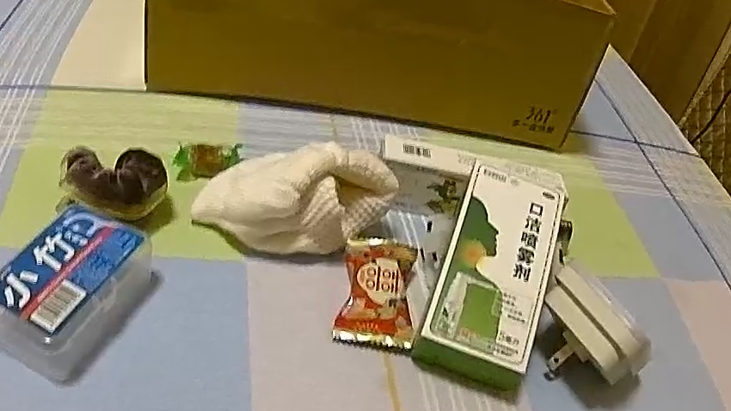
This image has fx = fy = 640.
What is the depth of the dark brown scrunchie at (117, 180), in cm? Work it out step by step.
Real size ≈ 5.9 cm
Opposite edges: (60, 183), (167, 186)
Size in pixels = √((167 − 60)² + (186 − 183)²) = 107 px
Depth = focal length × real size / size in pixels = 640 × 5.9 / 107 = 35.3 cm
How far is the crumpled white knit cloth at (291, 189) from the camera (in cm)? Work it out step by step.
Real size ≈ 5.8 cm
Opposite edges: (283, 152), (307, 255)
Size in pixels = √((307 − 283)² + (255 − 152)²) = 106 px
Depth = focal length × real size / size in pixels = 640 × 5.8 / 106 = 35.0 cm
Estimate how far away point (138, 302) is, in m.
0.327
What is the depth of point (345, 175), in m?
0.351
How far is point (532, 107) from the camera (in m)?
0.456
